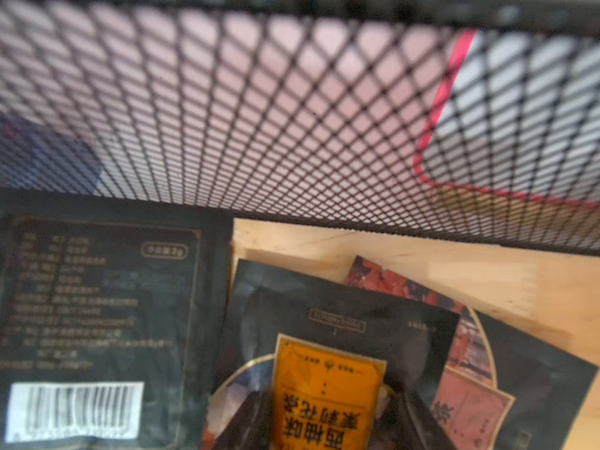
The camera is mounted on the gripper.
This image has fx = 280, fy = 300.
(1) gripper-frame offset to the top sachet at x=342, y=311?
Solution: Left by 1 mm, then up by 26 mm, then forward by 16 mm
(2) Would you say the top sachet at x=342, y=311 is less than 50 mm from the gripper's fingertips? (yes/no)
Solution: Yes
